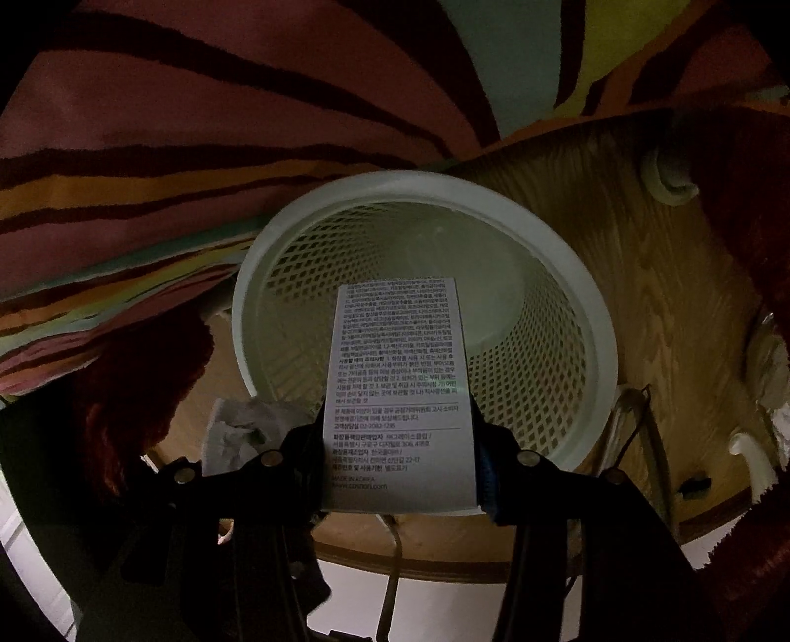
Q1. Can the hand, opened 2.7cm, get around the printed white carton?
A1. No.

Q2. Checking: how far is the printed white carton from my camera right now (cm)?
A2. 9.1cm.

